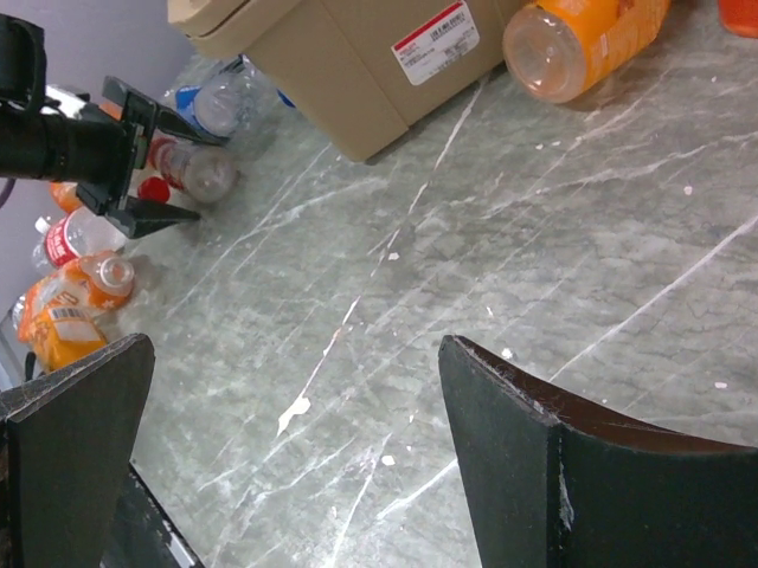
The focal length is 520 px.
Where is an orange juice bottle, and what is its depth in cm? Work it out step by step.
Location: (570, 38)
Edges: (503, 51), (638, 51)
Size in the image = 638 - 503 = 135 px
True size ≈ 7.8 cm
Depth = focal length · true size / size in the image = 520 · 7.8 / 135 = 30.0 cm
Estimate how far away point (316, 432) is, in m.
0.347
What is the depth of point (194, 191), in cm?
51.5
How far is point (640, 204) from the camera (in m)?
0.288
